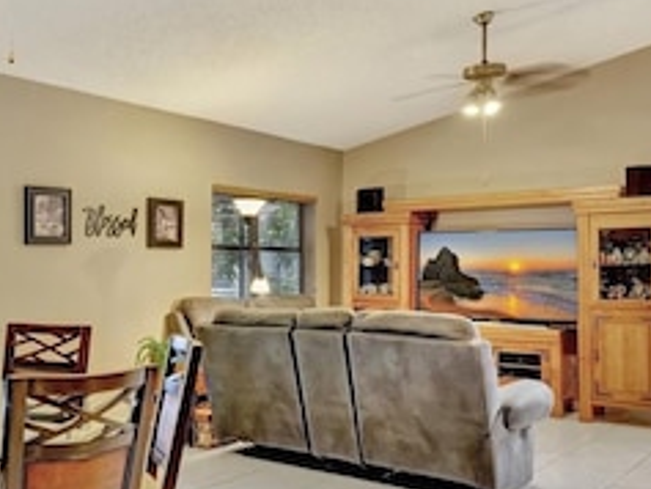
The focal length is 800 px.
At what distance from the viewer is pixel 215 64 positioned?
5765mm

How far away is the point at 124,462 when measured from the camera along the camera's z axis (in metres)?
2.18

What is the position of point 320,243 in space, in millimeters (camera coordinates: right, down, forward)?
(-125, -17, 8616)

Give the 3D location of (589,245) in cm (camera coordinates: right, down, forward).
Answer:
(204, 1, 731)

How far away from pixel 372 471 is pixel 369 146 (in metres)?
4.56

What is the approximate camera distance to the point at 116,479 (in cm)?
217

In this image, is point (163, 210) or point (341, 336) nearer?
point (341, 336)

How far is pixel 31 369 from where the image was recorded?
3882 mm

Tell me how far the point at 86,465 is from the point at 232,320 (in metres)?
3.15

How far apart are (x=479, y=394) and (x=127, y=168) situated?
3.17 meters

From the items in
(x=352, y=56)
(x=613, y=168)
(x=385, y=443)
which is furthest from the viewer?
(x=613, y=168)

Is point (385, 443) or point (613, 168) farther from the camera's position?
point (613, 168)

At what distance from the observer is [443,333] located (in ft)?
14.8

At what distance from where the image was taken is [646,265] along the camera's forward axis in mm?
7168

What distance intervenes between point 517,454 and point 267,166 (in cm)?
391

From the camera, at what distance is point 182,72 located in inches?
227

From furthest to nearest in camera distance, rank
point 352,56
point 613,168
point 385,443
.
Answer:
point 613,168
point 352,56
point 385,443

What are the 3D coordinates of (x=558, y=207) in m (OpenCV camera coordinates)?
(1.99, -0.34, 8.01)

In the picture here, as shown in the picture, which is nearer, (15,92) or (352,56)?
(15,92)

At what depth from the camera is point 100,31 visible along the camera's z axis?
15.7 ft

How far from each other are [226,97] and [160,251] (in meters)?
1.37

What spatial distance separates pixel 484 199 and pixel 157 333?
3404mm

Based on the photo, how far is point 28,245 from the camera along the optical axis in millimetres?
5229
